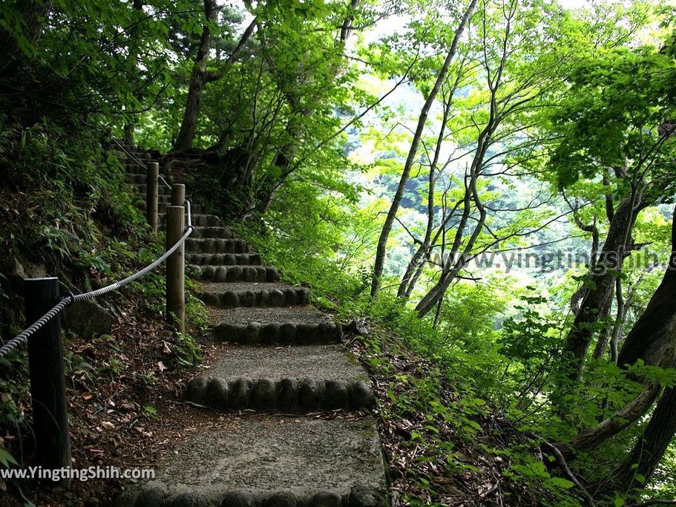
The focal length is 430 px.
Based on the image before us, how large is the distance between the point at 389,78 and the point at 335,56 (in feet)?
6.46

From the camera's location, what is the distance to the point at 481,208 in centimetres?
881

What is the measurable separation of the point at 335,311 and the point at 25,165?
136 inches

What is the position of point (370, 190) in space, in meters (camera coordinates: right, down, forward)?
(0.72, -1.38, 9.33)

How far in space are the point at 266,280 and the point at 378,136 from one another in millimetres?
6880

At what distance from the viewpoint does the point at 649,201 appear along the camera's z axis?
6676 millimetres

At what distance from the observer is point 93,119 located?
4.79 meters

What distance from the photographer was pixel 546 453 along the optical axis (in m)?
4.31

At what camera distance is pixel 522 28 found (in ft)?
26.8

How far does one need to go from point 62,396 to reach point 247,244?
5437 mm

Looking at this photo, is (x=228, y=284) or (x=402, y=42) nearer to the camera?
(x=228, y=284)

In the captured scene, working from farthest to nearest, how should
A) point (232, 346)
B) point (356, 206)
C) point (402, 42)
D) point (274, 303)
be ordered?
point (356, 206) > point (402, 42) > point (274, 303) > point (232, 346)

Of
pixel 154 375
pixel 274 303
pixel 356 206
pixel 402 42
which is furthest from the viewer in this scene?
pixel 356 206

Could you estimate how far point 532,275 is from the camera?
16837 mm

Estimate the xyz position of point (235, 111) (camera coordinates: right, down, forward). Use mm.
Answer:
(-2226, -3086, 9308)

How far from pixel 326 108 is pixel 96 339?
597cm

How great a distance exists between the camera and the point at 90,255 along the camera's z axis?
12.4ft

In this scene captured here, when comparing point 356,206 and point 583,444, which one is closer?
point 583,444

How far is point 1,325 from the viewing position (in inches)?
105

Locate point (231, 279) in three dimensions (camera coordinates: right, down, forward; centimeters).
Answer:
(-158, 39, 638)

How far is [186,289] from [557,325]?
4352mm

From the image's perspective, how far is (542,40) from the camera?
320 inches

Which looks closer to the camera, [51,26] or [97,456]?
[97,456]
